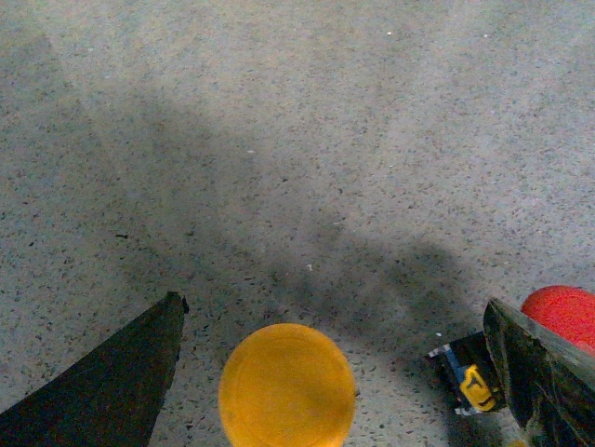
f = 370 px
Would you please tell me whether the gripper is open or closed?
It is open.
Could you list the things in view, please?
Orange round object, red round object, small black, blue and yellow item, gripper fingers, grey speckled surface.
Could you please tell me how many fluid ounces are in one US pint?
There are 16 US fluid ounces in one US pint.
In terms of distance from the camera, does point (564, 134) exceed the yellow button at pixel (286, 386)? Write 1 for yes and 0 for no.
1
What is the distance between the yellow button at pixel (286, 386) and point (564, 134), measured point to point? Roughly is fine.
Around 29 centimetres.
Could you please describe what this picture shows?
A wrist camera view shows dark gripper fingers over a speckled grey surface, with a round orange object, a round red object and a small black, blue and yellow item near the bottom.
Which one is closer to the lens, point (388, 72) or the red button at pixel (562, 316), in this image?
The red button at pixel (562, 316) is in front.
Is point (323, 97) more in the foreground than point (202, 391)? Write 1 for yes and 0 for no.
0
